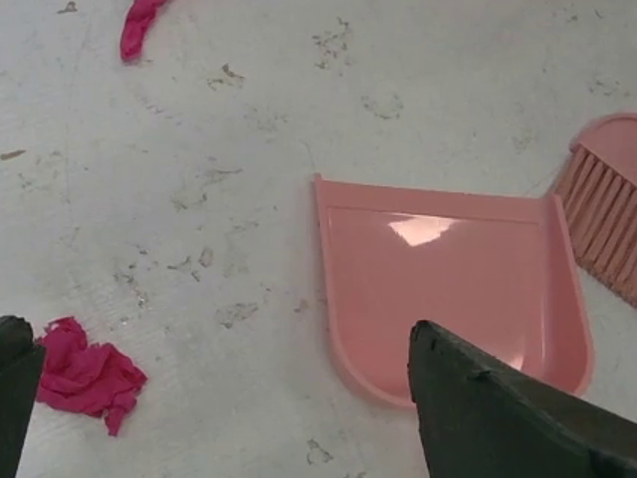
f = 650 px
**Need the left-right offset of the pink dustpan wrt the fingertips.**
11.8 centimetres right.

**How far must the jaws travel forward to reach the level of the pink dustpan?**
Around 14.6 centimetres.

